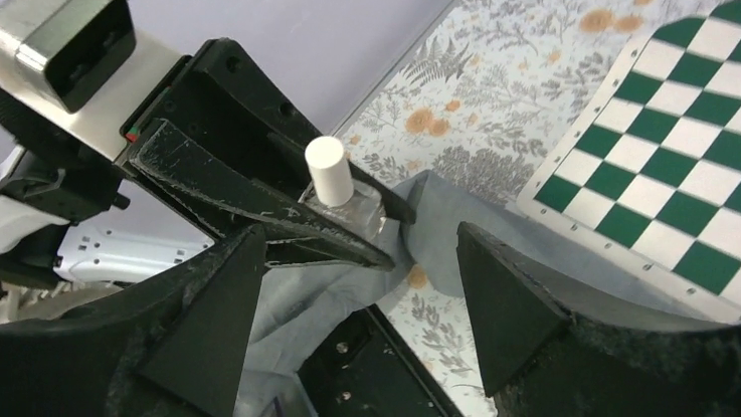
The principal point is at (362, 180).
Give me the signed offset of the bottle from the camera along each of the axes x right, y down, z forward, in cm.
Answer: (-0.8, 0.9, 19.1)
